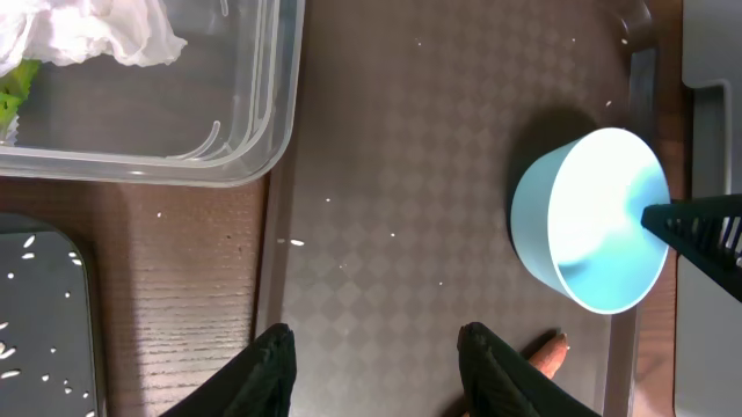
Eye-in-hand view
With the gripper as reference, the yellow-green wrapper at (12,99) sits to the left.
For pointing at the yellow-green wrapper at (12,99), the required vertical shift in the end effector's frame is up.
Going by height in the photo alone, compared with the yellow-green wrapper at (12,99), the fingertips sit lower.
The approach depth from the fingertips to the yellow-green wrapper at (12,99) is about 74 mm.
